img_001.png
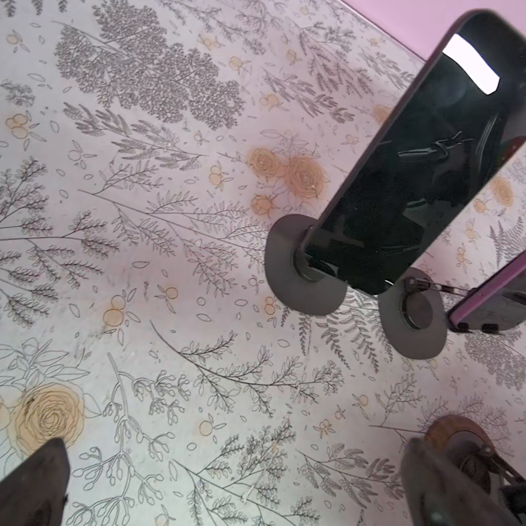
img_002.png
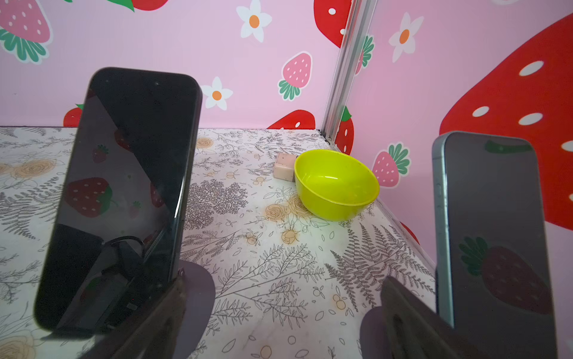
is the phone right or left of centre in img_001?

Right

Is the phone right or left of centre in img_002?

Left

